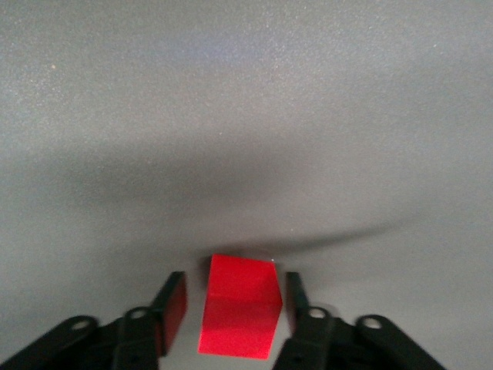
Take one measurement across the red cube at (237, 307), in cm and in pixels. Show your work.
Actual size ≈ 3.4 cm
Endpoints: (205, 303), (279, 314)
Size in the image = √((279 - 205)² + (314 - 303)²) = 75 px
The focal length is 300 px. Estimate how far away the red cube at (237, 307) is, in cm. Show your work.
Depth = focal length · actual size / size in the image = 300 · 3.4 / 75 = 13.6 cm
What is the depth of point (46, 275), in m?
0.154
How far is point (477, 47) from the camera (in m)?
0.137
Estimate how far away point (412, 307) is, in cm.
17.3
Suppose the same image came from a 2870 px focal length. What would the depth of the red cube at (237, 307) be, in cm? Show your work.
Depth = focal length · actual size / size in the image = 2870 · 3.4 / 75 = 130.1 cm
